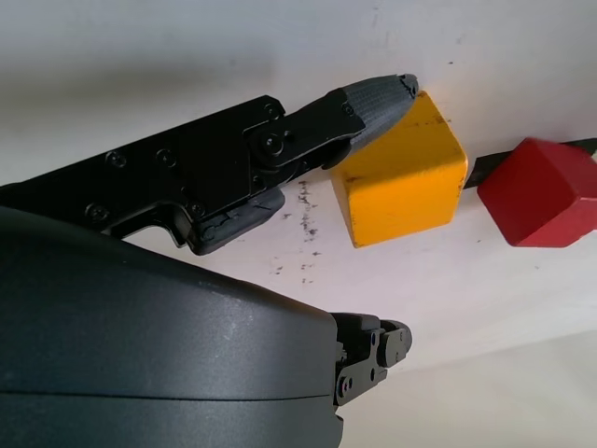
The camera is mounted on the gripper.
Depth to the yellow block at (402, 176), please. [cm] I'd say 14.2 cm.
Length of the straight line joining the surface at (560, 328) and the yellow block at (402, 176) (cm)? Looks like 59.2 cm.
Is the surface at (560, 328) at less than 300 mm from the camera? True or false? False.
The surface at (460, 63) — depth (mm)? 161 mm, roughly.
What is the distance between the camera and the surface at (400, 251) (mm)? Roughly 289 mm.
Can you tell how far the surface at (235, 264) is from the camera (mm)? Depth: 259 mm.
